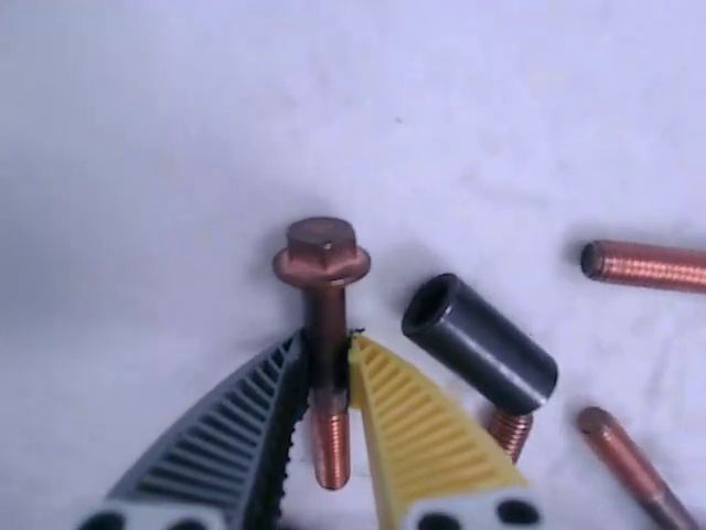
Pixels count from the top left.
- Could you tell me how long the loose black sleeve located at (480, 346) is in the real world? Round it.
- 0.04 m.
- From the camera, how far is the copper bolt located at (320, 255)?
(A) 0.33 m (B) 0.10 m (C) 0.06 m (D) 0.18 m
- (B)
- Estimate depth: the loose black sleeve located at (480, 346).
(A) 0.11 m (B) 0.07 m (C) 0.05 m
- (A)
